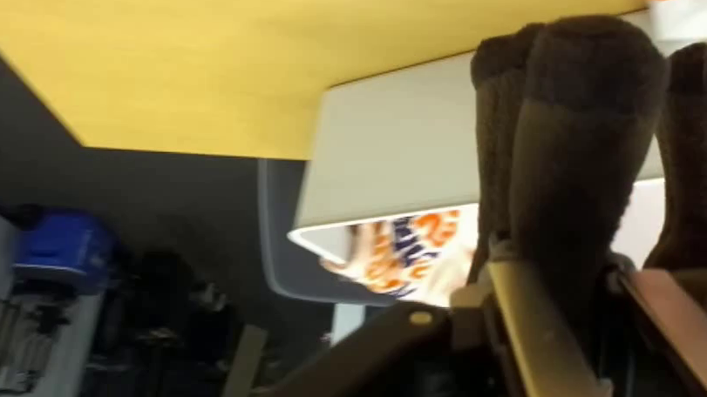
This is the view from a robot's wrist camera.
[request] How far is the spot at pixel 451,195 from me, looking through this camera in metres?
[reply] 0.520 meters
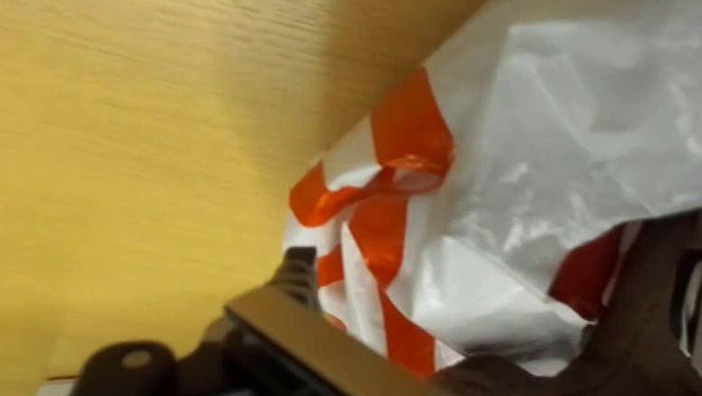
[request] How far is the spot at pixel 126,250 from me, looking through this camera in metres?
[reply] 0.394 meters
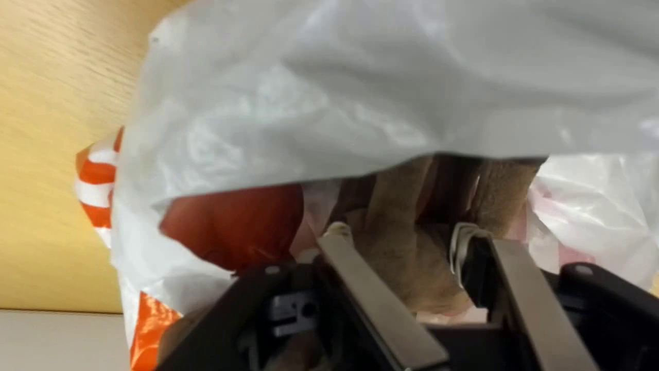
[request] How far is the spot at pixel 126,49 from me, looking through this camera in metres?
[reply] 0.239 meters
